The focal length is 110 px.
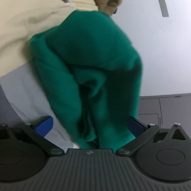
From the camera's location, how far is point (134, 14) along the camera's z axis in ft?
3.486

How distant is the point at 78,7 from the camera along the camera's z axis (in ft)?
0.770

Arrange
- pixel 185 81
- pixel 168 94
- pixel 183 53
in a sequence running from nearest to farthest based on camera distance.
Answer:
pixel 183 53, pixel 185 81, pixel 168 94

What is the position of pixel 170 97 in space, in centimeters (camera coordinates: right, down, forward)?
(130.2, 4.7, 168.1)

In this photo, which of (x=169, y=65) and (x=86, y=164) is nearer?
(x=86, y=164)

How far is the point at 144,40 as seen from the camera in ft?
4.171

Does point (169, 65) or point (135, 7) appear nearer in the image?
point (135, 7)

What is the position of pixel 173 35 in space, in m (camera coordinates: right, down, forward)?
(0.988, -0.743, 1.057)

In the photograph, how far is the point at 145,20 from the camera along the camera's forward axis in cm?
106.9

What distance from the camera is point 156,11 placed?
926 mm

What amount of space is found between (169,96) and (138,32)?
1208mm

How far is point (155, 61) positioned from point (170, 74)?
34.5 cm

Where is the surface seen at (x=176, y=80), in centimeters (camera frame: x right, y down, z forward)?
(128.7, -22.8, 149.9)

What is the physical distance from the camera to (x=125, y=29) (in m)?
1.258

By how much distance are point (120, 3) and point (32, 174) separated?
52.7 centimetres

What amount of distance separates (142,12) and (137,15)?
0.073 m

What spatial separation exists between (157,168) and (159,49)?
1.612 metres

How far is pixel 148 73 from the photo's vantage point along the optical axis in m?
1.589

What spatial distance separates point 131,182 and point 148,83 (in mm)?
1899

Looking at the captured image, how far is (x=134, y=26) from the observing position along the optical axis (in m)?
1.190

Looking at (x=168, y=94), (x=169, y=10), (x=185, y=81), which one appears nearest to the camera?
(x=169, y=10)

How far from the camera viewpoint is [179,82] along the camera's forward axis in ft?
4.887

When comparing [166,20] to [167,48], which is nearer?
[166,20]
